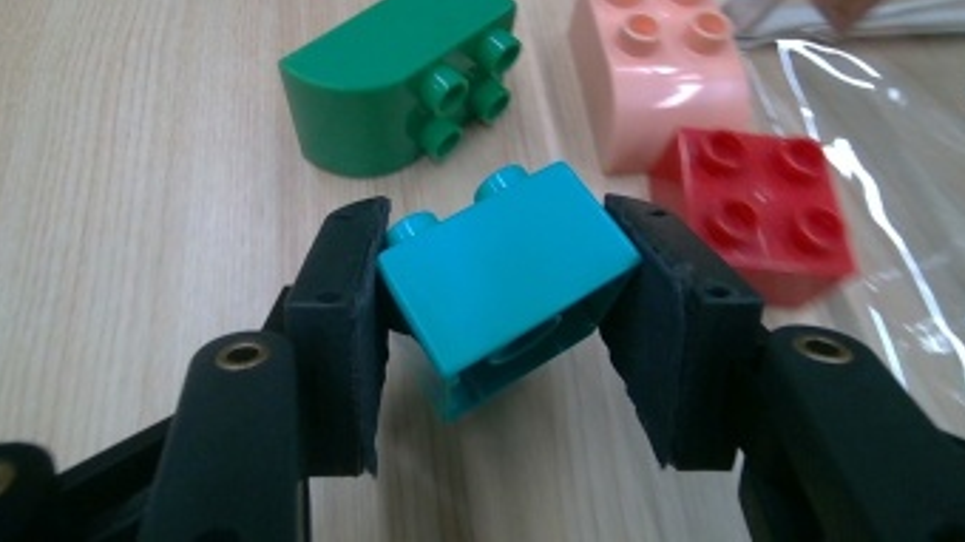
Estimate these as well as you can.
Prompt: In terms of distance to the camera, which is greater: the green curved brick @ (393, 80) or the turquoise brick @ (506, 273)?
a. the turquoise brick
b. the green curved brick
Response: b

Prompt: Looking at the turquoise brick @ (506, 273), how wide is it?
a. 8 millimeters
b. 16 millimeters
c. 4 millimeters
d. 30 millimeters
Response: d

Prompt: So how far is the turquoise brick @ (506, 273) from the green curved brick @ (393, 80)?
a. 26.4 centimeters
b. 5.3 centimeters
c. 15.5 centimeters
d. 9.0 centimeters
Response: b

